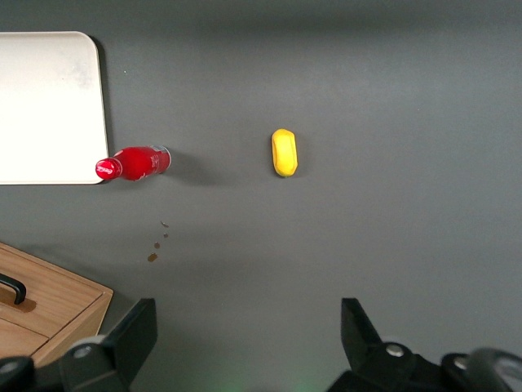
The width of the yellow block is 4.0 cm.
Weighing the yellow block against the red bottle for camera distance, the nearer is the red bottle.
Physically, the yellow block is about 8.3 cm in length.
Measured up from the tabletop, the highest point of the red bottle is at 18.3 cm.
